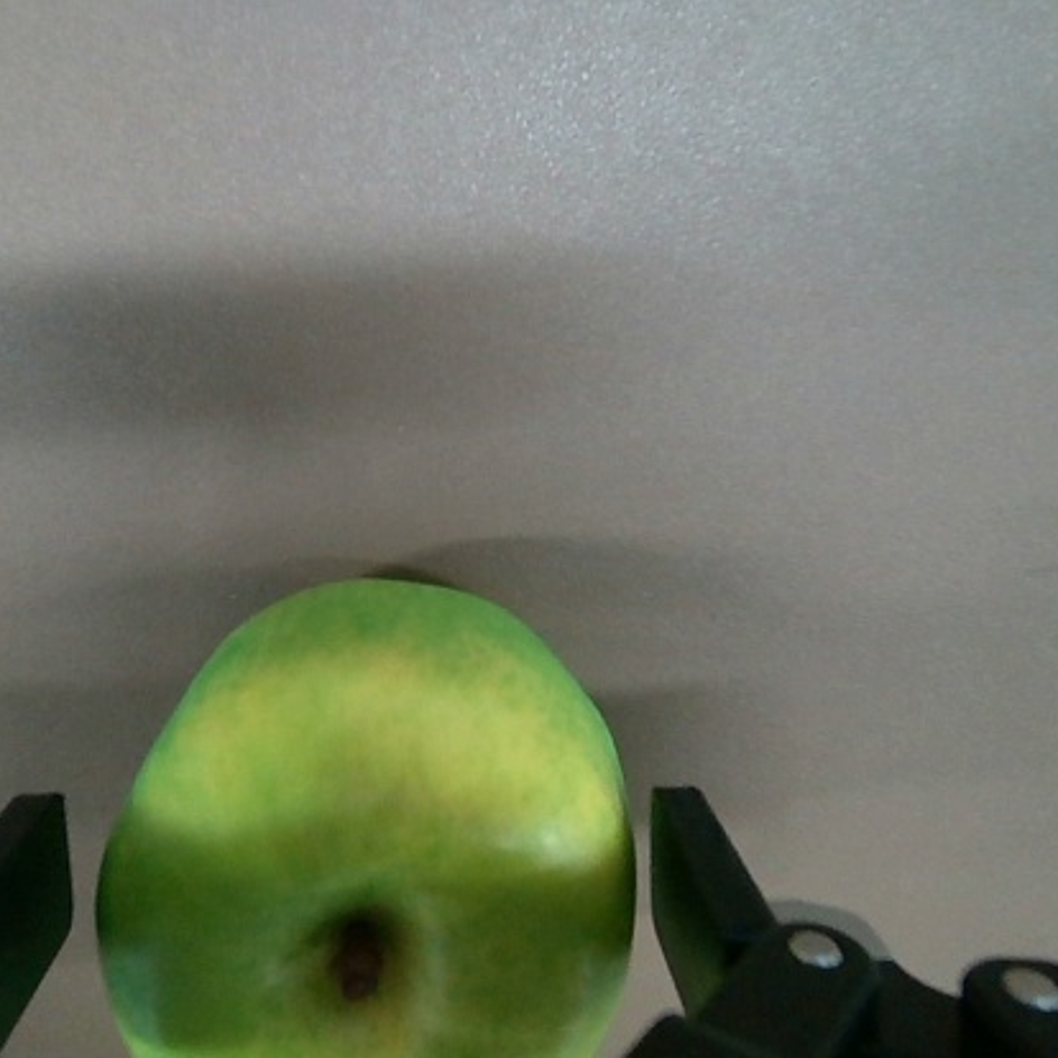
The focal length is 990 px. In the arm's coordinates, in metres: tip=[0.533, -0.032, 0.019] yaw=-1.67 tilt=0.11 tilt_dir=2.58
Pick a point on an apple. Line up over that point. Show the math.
Apple: at (371, 852)
Where the gripper would land: (359, 808)
Gap right in the picture ≈ 0.006 m
Gap up in the picture ≈ 0.021 m, after correcting for the viewing angle (in raw pixels, the point is below the landing spot)
Picture right, in the arm's axes = (cos(yaw), sin(yaw)) = (cos(-1.67), sin(-1.67)) = (-0.099, -0.995)
Picture up, in the arm's axes = (-sin(yaw), cos(yaw)) = (0.995, -0.099)
Move = gap right · picture right + gap up · picture up = 0.006 · (-0.099, -0.995) + 0.021 · (0.995, -0.099) = (0.020, -0.008) m
Goal = tip + move = (0.533, -0.032) + (0.020, -0.008) = (0.553, -0.040) m
Length of the move = √(0.020² + (-0.008)²) = 0.022 m
Lined up to begin with (within 0.02 m)? 0.022 ≥ 0.02, so no
